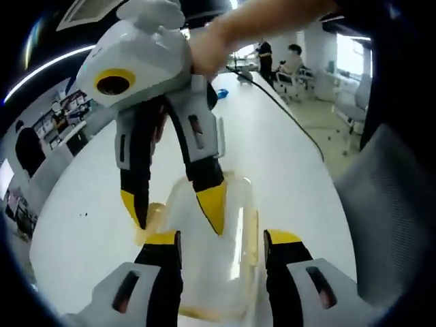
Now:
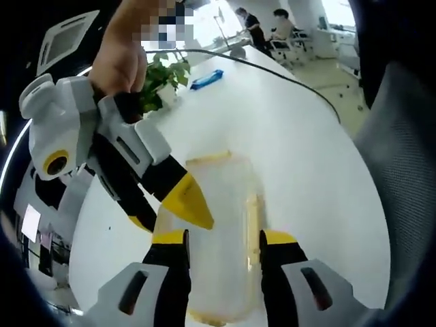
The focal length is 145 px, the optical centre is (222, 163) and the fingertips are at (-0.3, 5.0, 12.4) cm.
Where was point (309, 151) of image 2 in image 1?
[295, 184]
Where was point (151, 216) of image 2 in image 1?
[144, 206]
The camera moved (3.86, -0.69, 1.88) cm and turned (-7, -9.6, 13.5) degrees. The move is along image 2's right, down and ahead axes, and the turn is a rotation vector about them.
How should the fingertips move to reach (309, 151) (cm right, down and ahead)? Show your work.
In image 1: (295, 184)
Lens distortion: too large to triangulate
Depth ≈ 19.9 cm
Right of the camera ≈ 13.8 cm
Down from the camera ≈ -1.9 cm
Offset = (right, down, depth) − fingertips = (13.8, -1.9, 19.9) − (-0.3, 5.0, 12.4) = (14.1, -6.9, 7.5) cm
Would the fingertips close on that exact spot? no
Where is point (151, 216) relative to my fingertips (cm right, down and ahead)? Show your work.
In image 1: (144, 206)
Lens distortion: too large to triangulate
Depth ≈ 14.5 cm
Right of the camera ≈ -8.2 cm
Down from the camera ≈ 6.2 cm
Offset = (right, down, depth) − fingertips = (-8.2, 6.2, 14.5) − (-0.3, 5.0, 12.4) = (-7.9, 1.2, 2.1) cm
Would the fingertips close on that exact spot? no
